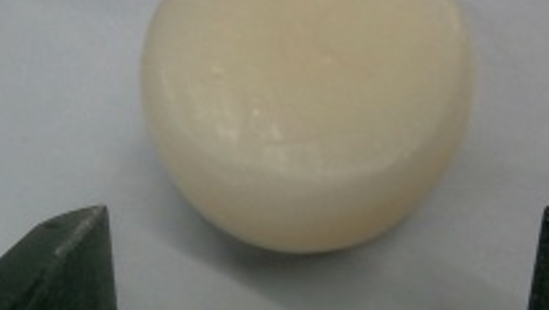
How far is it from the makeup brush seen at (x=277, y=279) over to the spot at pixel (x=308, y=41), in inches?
I can't see the makeup brush here.
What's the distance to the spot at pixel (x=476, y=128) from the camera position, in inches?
5.1 inches.
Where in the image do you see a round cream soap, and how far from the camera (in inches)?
(x=308, y=82), 3.9 inches
